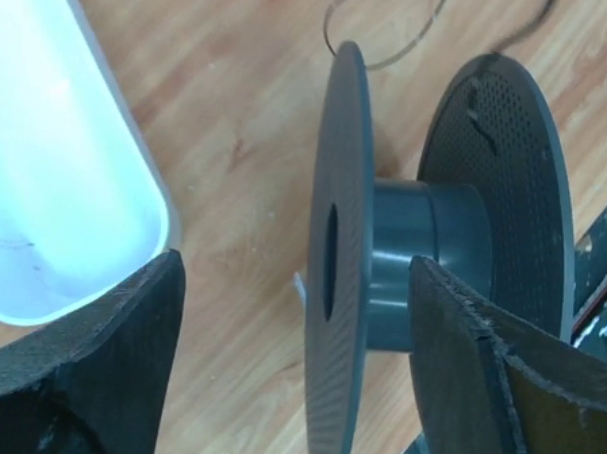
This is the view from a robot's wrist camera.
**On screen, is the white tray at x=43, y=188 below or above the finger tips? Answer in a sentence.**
The white tray at x=43, y=188 appears above the finger tips in the picture.

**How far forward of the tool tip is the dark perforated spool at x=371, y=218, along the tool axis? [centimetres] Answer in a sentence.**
Along where the gripper points, the separation between its tips and the dark perforated spool at x=371, y=218 is 2.8 cm.

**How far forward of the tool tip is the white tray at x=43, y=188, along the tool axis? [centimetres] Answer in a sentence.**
Along where the gripper points, the separation between its tips and the white tray at x=43, y=188 is 15.3 cm.

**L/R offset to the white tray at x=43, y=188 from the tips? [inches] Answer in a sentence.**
The off-center distance of the white tray at x=43, y=188 from the gripper centerline is 6.3 in left.

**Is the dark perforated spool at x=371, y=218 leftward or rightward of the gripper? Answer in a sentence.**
To grasp the dark perforated spool at x=371, y=218, the jaws have to slide right.

